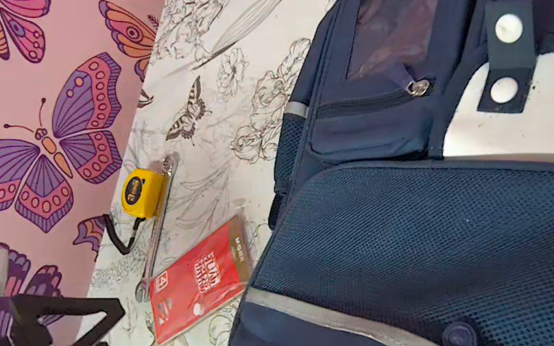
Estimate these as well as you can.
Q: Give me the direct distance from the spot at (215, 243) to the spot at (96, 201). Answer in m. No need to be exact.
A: Roughly 0.33 metres in a straight line.
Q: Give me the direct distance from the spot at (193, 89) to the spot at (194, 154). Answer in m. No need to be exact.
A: Roughly 0.09 metres in a straight line.
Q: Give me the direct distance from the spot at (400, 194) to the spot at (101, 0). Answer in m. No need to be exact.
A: Roughly 0.63 metres in a straight line.
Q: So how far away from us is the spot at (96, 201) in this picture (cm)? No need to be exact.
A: 76 centimetres from the camera.
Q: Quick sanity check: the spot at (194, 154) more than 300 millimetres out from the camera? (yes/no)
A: Yes
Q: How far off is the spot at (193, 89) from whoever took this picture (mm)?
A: It's roughly 625 millimetres from the lens.
